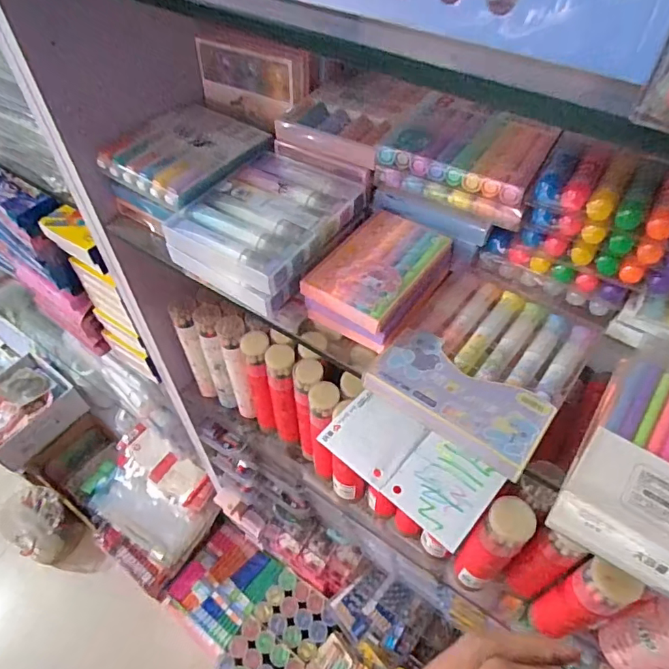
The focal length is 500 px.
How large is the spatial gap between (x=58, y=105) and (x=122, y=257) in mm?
164

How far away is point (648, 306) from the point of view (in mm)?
384

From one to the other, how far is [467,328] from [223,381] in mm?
389

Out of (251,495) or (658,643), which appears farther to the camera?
(251,495)

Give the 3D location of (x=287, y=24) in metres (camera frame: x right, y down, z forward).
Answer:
(-0.023, -0.152, 0.247)

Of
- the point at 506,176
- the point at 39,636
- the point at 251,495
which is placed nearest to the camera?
the point at 506,176

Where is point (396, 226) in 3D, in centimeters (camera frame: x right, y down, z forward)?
(5.6, -9.6, 45.0)

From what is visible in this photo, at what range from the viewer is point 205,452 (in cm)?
92.7

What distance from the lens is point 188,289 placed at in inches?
23.84

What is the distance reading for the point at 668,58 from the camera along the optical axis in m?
0.159

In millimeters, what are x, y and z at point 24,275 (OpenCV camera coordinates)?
(-506, -96, 823)

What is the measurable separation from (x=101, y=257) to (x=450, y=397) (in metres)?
0.439

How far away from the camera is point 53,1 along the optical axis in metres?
0.415

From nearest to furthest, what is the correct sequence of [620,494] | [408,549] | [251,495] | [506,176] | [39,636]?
[620,494] → [506,176] → [408,549] → [251,495] → [39,636]

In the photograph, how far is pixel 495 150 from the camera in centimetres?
40.0

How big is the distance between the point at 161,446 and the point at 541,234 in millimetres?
1008

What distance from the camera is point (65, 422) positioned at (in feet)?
4.516

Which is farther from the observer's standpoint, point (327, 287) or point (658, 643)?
point (658, 643)

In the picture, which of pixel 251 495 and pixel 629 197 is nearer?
pixel 629 197

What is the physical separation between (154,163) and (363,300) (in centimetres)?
24.5

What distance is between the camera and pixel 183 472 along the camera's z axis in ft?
3.756

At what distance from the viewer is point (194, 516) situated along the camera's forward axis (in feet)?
3.621

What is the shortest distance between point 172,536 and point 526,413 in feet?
3.221
